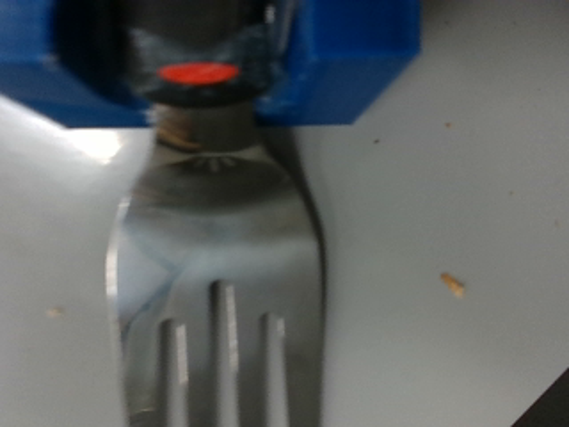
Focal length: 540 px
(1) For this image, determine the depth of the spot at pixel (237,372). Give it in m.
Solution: 0.121
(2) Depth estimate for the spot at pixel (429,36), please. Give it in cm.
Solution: 10.6
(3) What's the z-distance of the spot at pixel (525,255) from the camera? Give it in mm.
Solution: 120
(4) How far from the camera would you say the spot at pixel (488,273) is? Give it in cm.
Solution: 12.0
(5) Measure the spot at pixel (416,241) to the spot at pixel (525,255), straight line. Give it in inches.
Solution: 1.0
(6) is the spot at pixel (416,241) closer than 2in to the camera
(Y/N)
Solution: N
